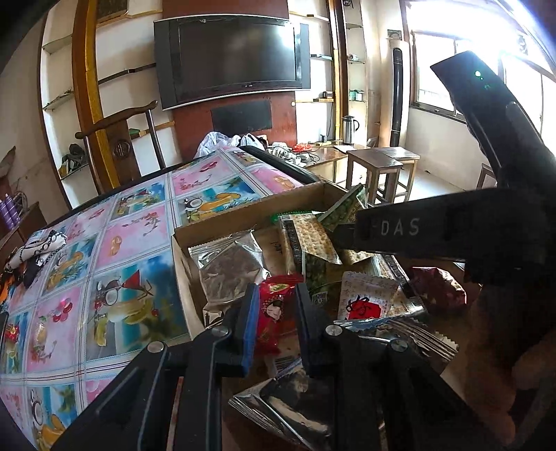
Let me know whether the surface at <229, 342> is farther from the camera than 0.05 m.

Yes.

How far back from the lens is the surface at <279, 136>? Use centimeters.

About 179 cm.

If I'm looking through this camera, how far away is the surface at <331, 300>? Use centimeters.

About 14 cm.

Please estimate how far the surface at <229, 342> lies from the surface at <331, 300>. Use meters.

About 0.08 m.

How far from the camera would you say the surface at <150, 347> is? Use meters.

About 0.06 m.

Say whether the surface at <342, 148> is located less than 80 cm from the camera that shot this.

No.

